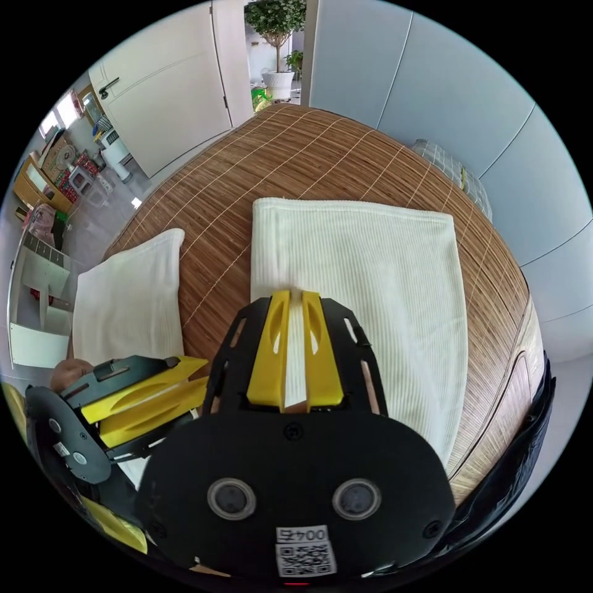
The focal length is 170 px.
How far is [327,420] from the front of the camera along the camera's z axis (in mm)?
48

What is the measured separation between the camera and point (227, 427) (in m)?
0.045

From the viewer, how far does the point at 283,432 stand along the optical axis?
0.045 metres

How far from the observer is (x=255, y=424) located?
46 mm

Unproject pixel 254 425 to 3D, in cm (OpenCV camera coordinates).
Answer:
(-1.4, 4.0, 4.6)

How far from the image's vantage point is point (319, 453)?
0.039m

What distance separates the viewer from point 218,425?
0.045m

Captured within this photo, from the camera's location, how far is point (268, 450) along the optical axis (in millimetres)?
40

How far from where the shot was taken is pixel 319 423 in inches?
1.84

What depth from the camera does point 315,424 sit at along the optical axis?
4.7cm
